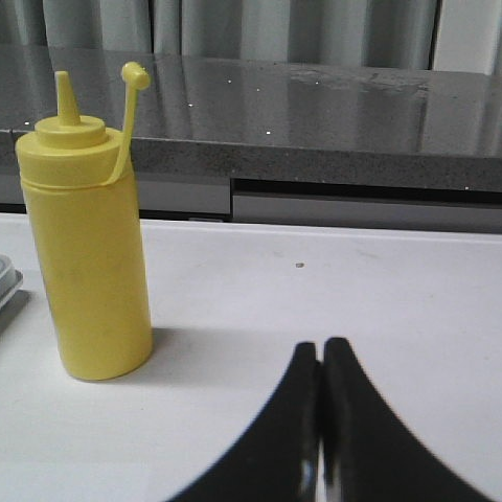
To point the jaws dead-on at the bottle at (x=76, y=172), how much should they move horizontally and vertically in the gripper's frame? 5.6 in to the left and 0.1 in up.
how far ahead of the gripper tips is the bottle along its axis 7.5 in.
